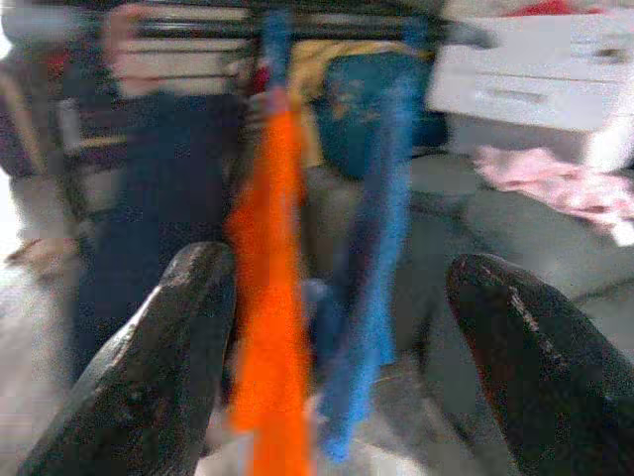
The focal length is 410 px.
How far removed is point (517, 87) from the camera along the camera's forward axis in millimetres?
778

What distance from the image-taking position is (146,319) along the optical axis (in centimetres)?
6.9

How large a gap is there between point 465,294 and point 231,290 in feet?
0.18

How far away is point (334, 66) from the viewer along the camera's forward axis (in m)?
0.97

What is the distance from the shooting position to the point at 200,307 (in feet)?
0.24

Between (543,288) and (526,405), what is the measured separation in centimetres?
2.2

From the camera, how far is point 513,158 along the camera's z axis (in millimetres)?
733

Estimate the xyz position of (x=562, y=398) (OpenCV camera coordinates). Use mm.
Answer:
(37, 25, 62)

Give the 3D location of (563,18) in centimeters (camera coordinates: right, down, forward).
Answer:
(44.1, -39.6, 73.0)

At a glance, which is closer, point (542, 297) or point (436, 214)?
point (542, 297)

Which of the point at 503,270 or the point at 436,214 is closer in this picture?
the point at 503,270

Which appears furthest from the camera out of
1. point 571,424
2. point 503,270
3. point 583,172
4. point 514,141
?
point 514,141

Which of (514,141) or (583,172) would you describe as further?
(514,141)

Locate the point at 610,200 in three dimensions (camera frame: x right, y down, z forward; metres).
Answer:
(0.472, -0.058, 0.653)

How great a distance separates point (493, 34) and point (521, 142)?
0.725 feet

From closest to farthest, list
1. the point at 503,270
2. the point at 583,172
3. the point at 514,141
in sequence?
the point at 503,270
the point at 583,172
the point at 514,141

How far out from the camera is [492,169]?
0.74 meters

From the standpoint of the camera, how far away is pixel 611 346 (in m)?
0.06

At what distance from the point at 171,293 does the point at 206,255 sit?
1.5 cm

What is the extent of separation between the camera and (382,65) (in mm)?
935

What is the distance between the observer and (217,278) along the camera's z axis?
81 mm

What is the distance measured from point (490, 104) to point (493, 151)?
0.372 feet
